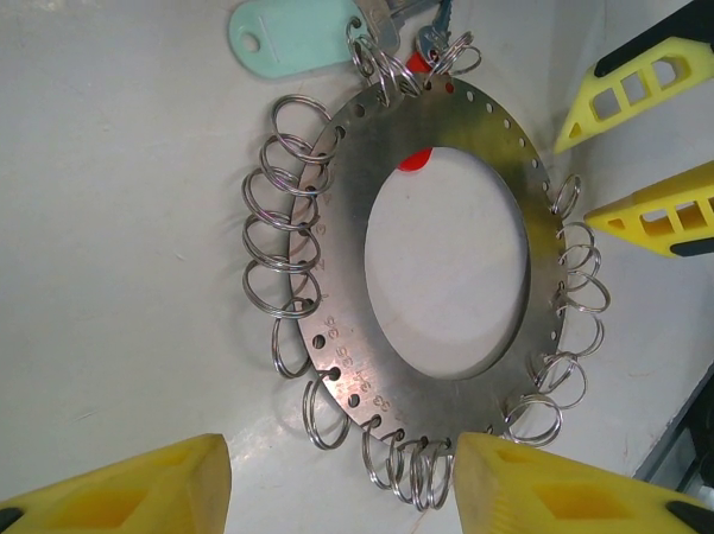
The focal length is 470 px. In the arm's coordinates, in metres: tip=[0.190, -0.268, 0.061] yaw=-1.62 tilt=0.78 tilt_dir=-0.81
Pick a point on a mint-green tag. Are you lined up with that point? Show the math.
Mint-green tag: at (294, 35)
Spot straight below the gripper: (251, 420)
Offset right in the picture: about 0.012 m
Offset up in the picture: about 0.116 m
Picture right, in the arm's axes = (cos(yaw), sin(yaw)) = (cos(-1.62), sin(-1.62)) = (-0.049, -0.999)
Picture up, in the arm's axes = (-sin(yaw), cos(yaw)) = (0.999, -0.049)
Move = offset right * picture right + offset up * picture up = 0.012 * (-0.049, -0.999) + 0.116 * (0.999, -0.049) = (0.115, -0.018) m
Goal = tip + move = (0.190, -0.268) + (0.115, -0.018) = (0.305, -0.286) m
Distance to move = sqrt(0.115^2 + (-0.018)^2) = 0.116 m
Lined up (within 0.02 m)? 0.116 >= 0.02, so no
